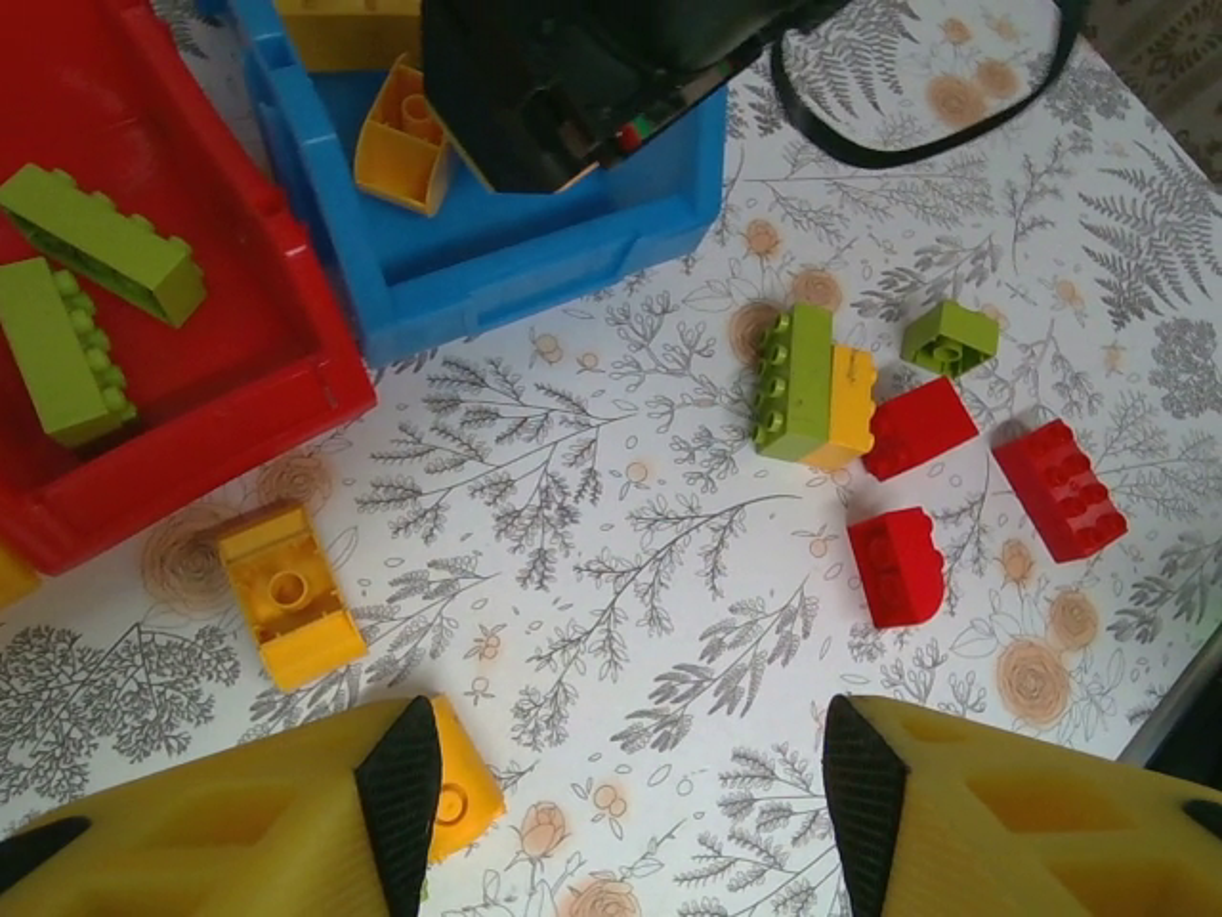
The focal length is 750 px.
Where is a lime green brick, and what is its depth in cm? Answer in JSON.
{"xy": [795, 352], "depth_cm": 32.4}
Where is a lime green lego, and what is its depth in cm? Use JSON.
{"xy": [62, 352], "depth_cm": 24.9}
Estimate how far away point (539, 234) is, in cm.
34.1
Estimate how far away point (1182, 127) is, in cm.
53.3
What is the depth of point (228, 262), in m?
0.30
